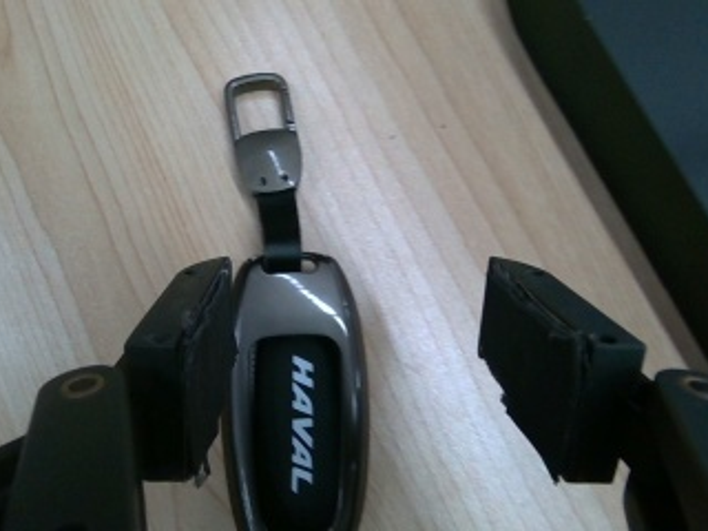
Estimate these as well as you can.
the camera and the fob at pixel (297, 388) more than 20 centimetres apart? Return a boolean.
false
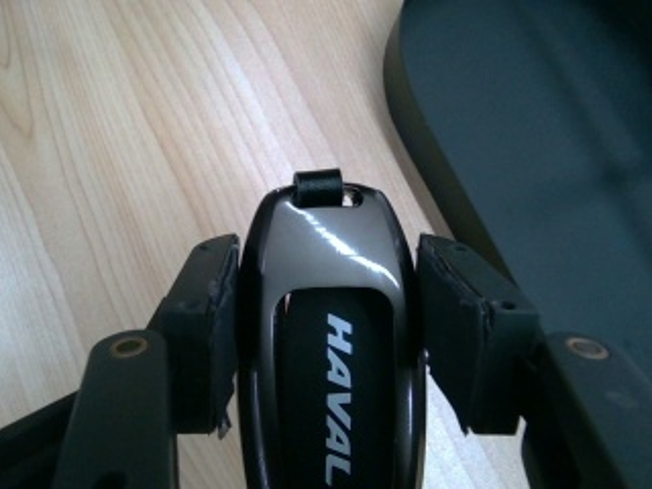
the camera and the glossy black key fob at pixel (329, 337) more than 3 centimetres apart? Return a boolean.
true
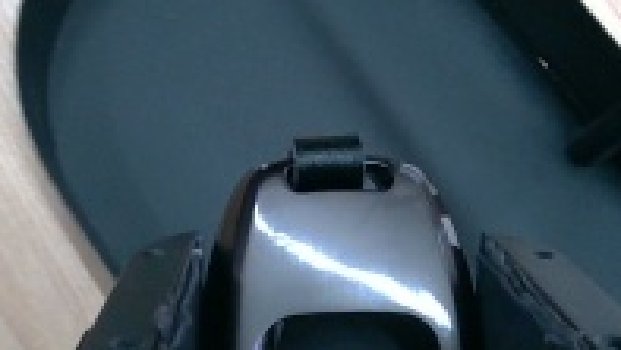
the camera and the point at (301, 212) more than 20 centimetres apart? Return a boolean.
false
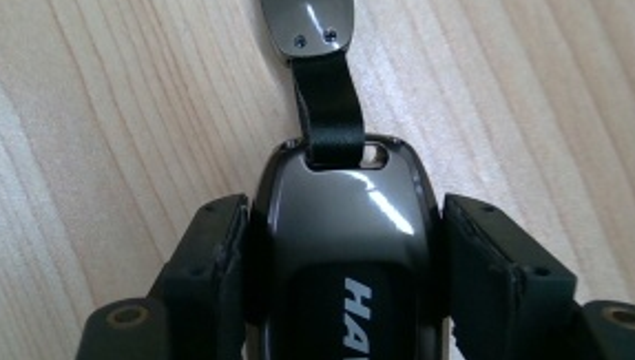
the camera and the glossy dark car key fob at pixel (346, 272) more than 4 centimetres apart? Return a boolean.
true
